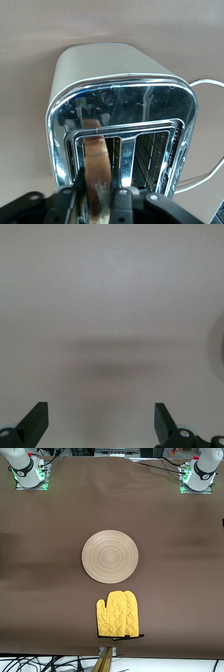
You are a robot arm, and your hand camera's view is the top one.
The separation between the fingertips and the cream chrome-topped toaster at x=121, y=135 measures 4 cm.
